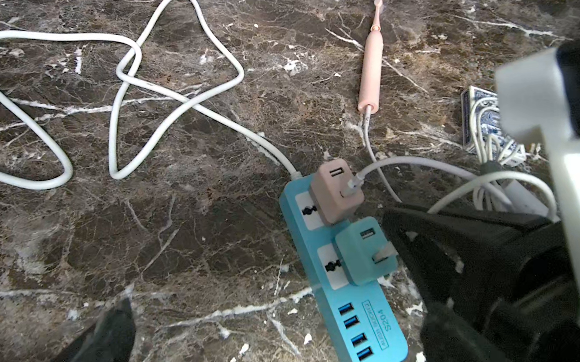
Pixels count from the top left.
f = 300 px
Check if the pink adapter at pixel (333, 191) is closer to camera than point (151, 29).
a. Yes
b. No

a.

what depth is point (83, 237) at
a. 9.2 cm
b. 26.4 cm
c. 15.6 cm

b.

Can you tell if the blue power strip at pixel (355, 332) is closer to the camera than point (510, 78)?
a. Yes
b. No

b.

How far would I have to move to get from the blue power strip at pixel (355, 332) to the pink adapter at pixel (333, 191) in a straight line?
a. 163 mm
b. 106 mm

b.

